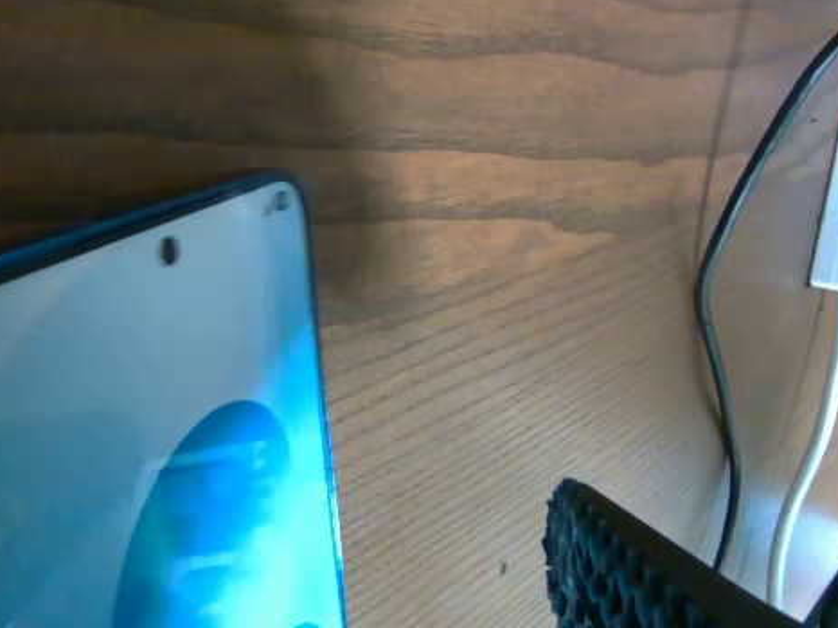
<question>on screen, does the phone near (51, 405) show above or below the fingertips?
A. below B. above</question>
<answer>B</answer>
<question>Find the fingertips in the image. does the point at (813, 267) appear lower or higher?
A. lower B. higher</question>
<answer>B</answer>
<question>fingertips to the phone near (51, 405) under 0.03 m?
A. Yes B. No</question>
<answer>B</answer>
